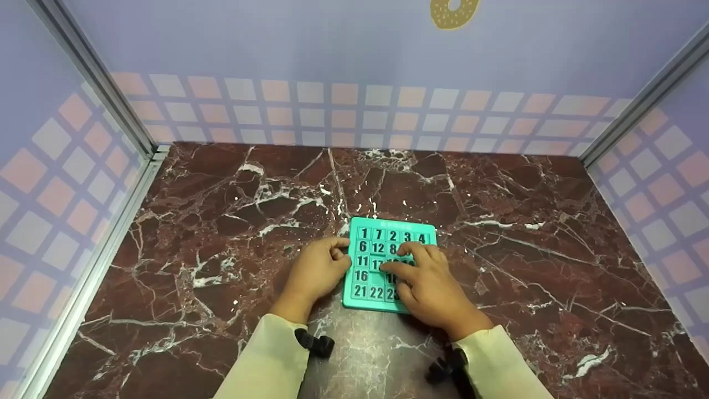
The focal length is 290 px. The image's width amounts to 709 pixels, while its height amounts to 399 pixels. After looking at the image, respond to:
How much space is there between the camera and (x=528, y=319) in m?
0.550

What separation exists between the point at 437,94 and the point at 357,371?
59.7cm

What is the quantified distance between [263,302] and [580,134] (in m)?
0.890

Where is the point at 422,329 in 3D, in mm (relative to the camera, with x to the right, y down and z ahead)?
(119, 225, 529)

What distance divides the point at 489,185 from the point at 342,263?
1.483 feet

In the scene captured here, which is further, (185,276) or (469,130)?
(469,130)

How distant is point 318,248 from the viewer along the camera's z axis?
0.517m

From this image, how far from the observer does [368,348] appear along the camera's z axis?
0.501m

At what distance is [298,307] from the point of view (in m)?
0.457

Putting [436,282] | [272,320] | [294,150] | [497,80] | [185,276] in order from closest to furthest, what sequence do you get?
1. [272,320]
2. [436,282]
3. [185,276]
4. [497,80]
5. [294,150]

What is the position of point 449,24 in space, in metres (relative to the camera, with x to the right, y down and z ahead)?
(0.176, -0.344, 0.553)

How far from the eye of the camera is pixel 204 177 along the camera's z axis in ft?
2.252

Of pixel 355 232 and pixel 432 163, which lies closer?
pixel 355 232

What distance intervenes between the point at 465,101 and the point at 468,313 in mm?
482

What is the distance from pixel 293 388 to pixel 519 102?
2.460 feet

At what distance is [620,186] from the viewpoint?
754mm

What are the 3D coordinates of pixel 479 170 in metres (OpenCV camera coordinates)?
(0.323, -0.093, 0.769)

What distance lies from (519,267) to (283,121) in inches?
24.99

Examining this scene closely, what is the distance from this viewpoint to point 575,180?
772 millimetres

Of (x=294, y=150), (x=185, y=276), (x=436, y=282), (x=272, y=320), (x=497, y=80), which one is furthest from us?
(x=294, y=150)

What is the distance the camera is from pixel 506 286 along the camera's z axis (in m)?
0.588

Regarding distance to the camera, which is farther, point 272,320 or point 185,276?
point 185,276

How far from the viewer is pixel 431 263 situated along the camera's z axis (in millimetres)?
513
